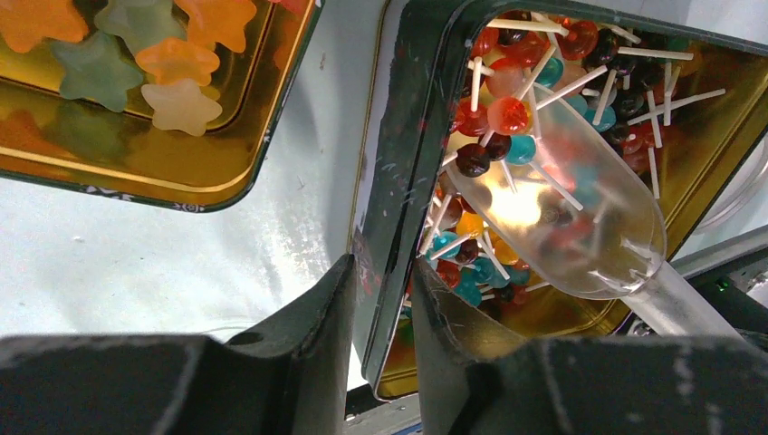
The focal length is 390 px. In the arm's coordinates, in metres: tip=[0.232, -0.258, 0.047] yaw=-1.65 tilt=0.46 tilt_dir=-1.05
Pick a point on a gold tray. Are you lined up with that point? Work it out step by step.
Gold tray: pixel (148, 169)
Going straight down, the gripper lands at: (376, 258)
Offset right in the image ≈ -0.063 m
Offset up in the image ≈ 0.053 m
Image right, in the arm's axes = (cos(yaw), sin(yaw)) = (cos(-1.65), sin(-1.65)) = (-0.079, -0.997)
Image up, in the arm's axes = (-sin(yaw), cos(yaw)) = (0.997, -0.079)
Move = offset right · image right + offset up · image up = -0.063 · (-0.079, -0.997) + 0.053 · (0.997, -0.079) = (0.058, 0.059) m
New position = tip + move = (0.232, -0.258) + (0.058, 0.059) = (0.290, -0.199) m
Length of the move = √(0.058² + 0.059²) = 0.083 m
Lined up (within 0.02 m)? 0.083 ≥ 0.02, so no
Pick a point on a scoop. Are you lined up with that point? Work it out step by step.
Scoop: pixel (596, 251)
Going straight down, the gripper lands at: (376, 258)
Offset right in the image ≈ 0.094 m
Offset up in the image ≈ -0.010 m
Image right, in the arm's axes = (cos(yaw), sin(yaw)) = (cos(-1.65), sin(-1.65)) = (-0.079, -0.997)
Image up, in the arm's axes = (-sin(yaw), cos(yaw)) = (0.997, -0.079)
Move = offset right · image right + offset up · image up = 0.094 · (-0.079, -0.997) + (-0.010) · (0.997, -0.079) = (-0.017, -0.093) m
New position = tip + move = (0.232, -0.258) + (-0.017, -0.093) = (0.215, -0.351) m
Length of the move = √((-0.017)² + (-0.093)²) = 0.095 m
Lined up (within 0.02 m)? 0.095 ≥ 0.02, so no
